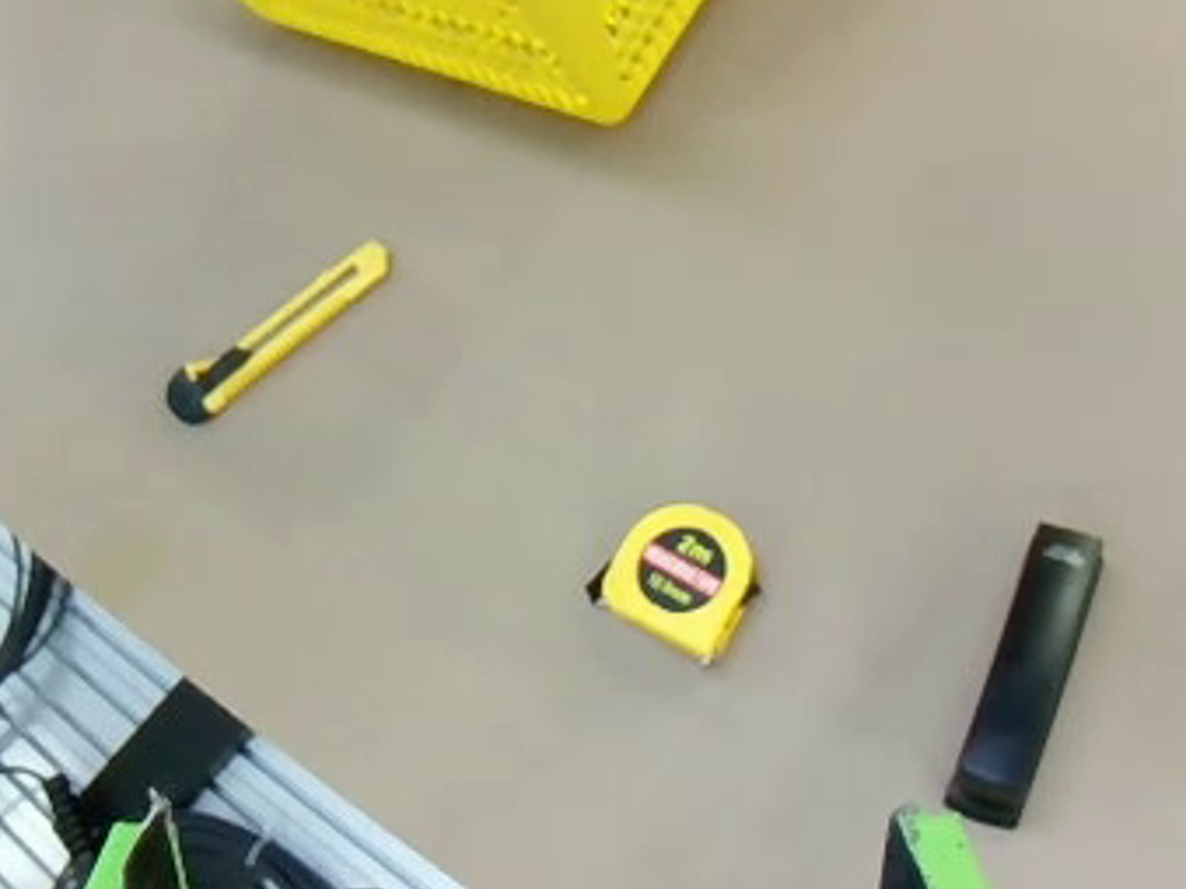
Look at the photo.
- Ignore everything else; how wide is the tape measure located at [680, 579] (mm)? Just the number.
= 60
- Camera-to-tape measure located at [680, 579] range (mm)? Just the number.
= 534
